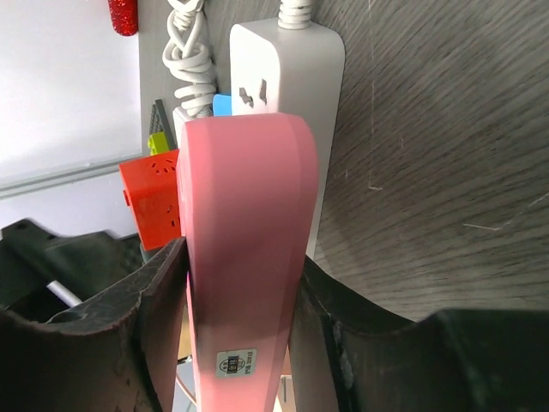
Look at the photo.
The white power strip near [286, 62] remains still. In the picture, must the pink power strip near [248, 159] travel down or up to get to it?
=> Up.
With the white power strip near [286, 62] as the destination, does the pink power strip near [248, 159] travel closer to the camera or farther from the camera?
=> Farther.
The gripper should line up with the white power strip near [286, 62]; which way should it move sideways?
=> Right.
